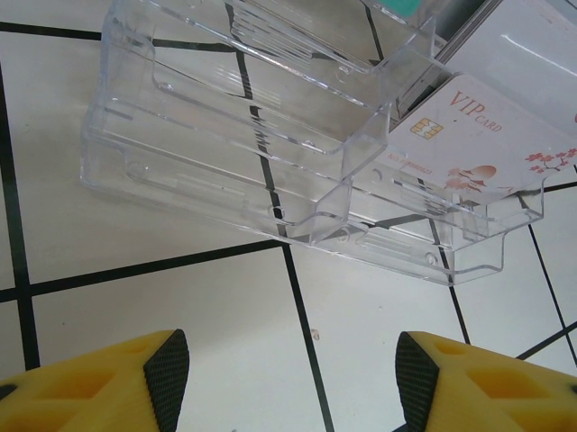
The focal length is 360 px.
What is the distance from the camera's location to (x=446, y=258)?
21.1 centimetres

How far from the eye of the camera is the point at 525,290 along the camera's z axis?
239 mm

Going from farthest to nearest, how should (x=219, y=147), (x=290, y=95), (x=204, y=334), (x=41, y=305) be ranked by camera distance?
(x=290, y=95) → (x=219, y=147) → (x=204, y=334) → (x=41, y=305)

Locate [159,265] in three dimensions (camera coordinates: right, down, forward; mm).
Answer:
(-50, 19, 138)

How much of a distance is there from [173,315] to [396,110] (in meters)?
0.12

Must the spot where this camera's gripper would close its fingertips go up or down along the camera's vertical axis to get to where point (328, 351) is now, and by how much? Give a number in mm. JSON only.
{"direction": "down", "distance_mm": 27}

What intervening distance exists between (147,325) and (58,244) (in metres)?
0.04

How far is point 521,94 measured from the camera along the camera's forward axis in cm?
14.0

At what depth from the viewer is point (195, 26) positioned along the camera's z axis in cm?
17.1

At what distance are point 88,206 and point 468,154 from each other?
163 millimetres

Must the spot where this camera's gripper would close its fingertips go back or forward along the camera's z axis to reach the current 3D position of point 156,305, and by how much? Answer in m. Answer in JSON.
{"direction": "forward", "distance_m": 0.041}

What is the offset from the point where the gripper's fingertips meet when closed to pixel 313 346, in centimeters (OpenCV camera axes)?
(1.0, 2.4, 6.6)

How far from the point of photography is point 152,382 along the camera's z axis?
0.239 feet

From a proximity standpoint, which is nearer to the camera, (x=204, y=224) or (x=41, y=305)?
(x=41, y=305)

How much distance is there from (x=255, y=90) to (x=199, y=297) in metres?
0.10

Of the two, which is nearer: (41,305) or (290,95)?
(41,305)

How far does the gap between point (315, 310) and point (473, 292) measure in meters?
0.11

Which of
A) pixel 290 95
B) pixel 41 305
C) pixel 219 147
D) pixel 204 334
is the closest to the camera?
pixel 41 305

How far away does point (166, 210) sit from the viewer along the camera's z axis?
0.14 m

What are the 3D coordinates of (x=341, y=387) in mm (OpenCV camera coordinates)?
(25, 77, 161)

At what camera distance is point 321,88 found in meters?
0.20

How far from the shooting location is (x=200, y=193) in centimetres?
15.3

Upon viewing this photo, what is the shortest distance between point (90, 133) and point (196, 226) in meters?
0.05

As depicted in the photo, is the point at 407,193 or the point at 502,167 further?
the point at 407,193

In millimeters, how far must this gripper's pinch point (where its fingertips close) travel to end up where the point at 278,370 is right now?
64

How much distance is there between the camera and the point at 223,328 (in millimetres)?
144

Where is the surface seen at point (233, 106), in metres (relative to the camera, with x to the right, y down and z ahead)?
(-0.025, -0.053, 0.170)
